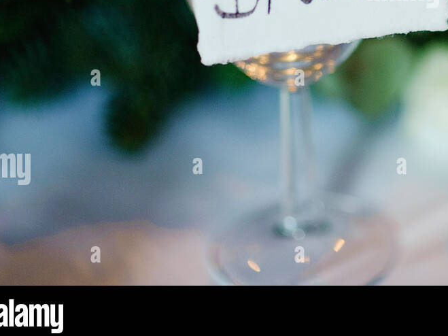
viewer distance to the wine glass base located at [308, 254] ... 52.8 centimetres
